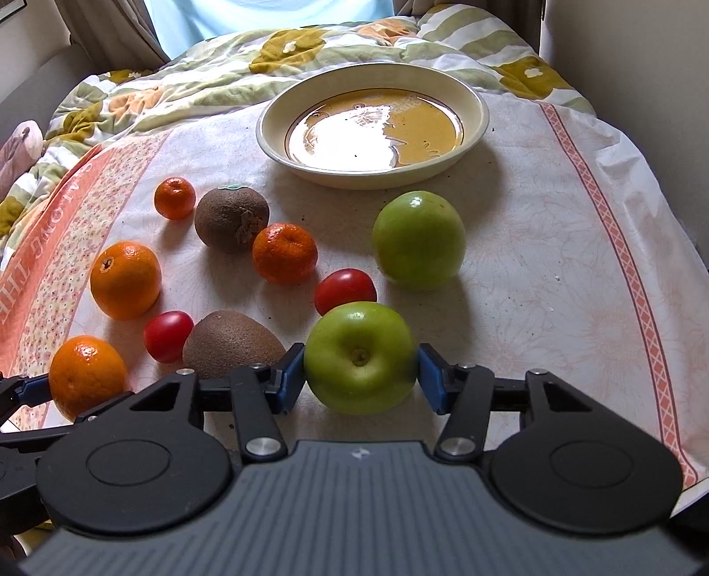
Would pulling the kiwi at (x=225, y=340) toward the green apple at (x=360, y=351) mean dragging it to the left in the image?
no
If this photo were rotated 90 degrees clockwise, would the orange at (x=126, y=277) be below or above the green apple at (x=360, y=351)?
above
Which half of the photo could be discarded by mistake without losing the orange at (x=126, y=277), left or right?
right
